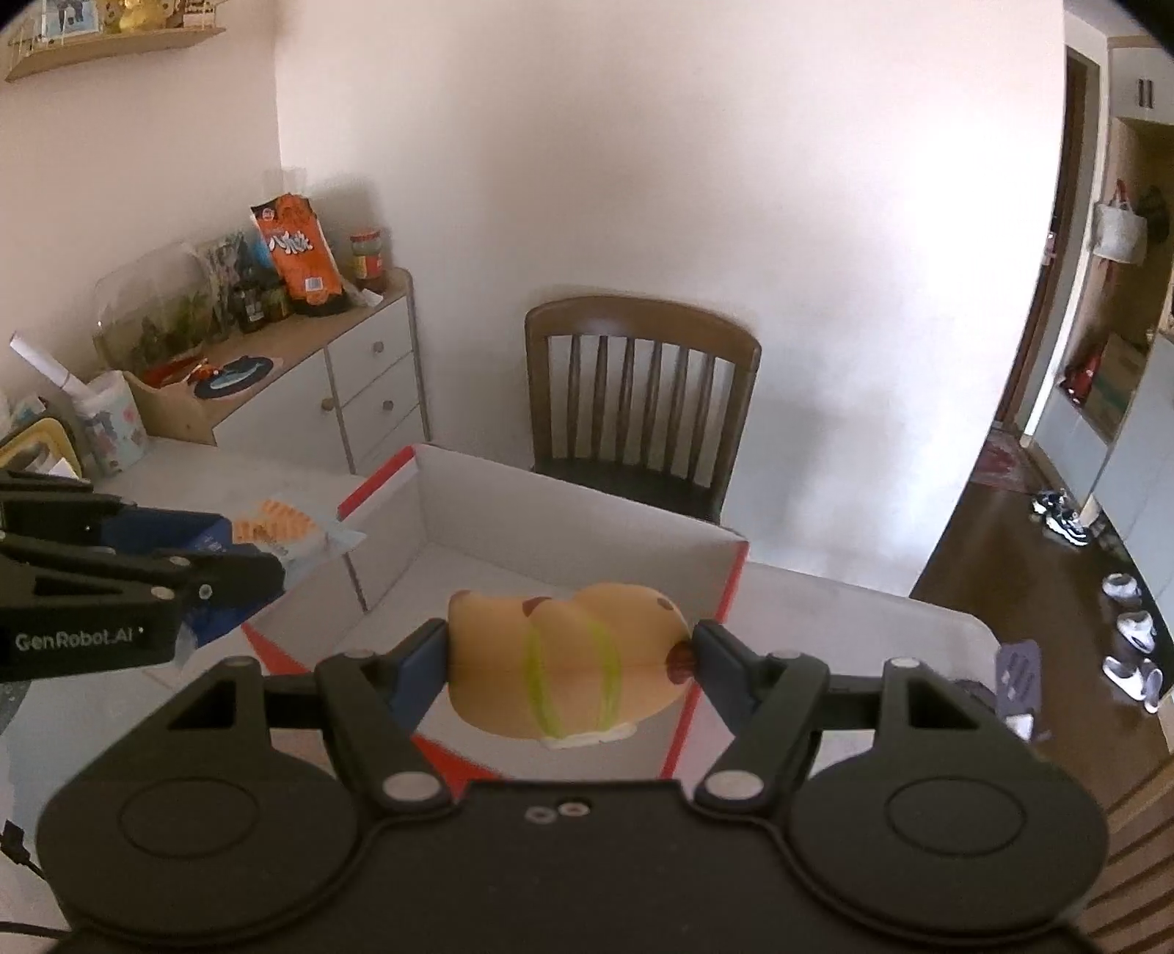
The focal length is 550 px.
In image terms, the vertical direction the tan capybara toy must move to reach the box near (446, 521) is up.
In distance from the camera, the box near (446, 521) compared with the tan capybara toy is farther.
